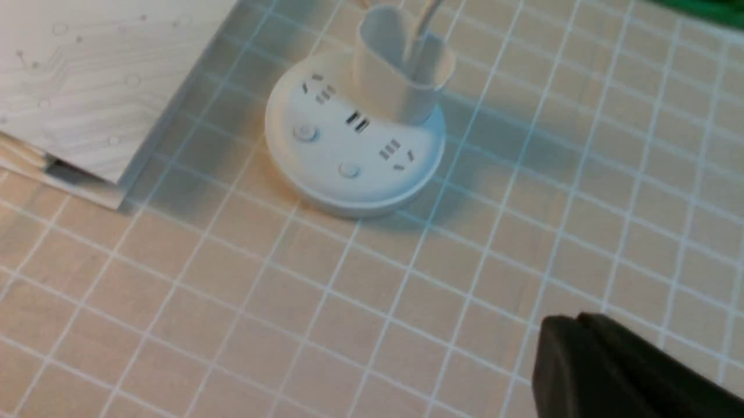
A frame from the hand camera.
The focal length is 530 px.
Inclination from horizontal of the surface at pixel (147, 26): 3°
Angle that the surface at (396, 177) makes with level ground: 7°
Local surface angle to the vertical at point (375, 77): 1°
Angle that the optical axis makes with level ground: 70°
